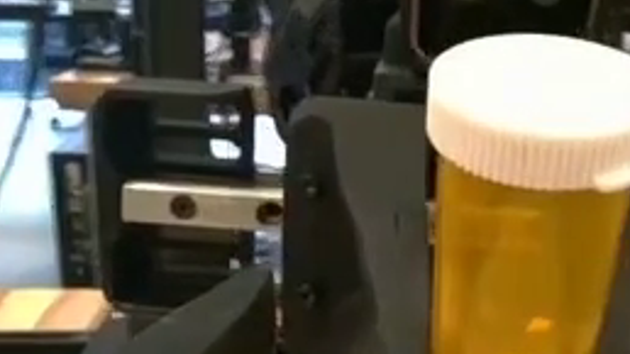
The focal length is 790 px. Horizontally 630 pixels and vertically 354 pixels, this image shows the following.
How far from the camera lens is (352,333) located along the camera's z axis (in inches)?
5.64

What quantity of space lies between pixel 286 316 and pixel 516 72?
3.94 inches

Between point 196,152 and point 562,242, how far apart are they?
0.124 meters

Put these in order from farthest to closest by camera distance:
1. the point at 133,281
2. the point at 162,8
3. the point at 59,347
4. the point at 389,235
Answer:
1. the point at 59,347
2. the point at 162,8
3. the point at 133,281
4. the point at 389,235

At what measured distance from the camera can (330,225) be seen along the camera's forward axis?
0.535 ft

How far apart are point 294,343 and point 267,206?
3.3 centimetres

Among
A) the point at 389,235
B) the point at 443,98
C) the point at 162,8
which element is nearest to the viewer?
the point at 443,98

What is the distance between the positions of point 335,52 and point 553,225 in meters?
0.201

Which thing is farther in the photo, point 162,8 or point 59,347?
point 59,347

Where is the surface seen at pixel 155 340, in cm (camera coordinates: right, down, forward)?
(-1.6, 1.7, 8.4)

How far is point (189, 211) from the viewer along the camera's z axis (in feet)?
0.623

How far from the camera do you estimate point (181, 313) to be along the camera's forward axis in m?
0.092

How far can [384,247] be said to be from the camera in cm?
13.3

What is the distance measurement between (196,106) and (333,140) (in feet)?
0.148

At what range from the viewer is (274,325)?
0.103 m

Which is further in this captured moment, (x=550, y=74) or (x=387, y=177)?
(x=387, y=177)

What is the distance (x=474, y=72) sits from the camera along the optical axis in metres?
0.088

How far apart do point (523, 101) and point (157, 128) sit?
0.415 feet

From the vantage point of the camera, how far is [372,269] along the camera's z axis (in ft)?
0.420

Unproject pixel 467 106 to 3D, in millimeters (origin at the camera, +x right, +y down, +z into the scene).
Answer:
(16, -8, 83)

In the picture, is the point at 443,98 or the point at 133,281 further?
the point at 133,281

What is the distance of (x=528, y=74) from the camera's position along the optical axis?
0.286ft

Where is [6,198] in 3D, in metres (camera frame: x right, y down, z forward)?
(-1.296, 0.091, 3.493)
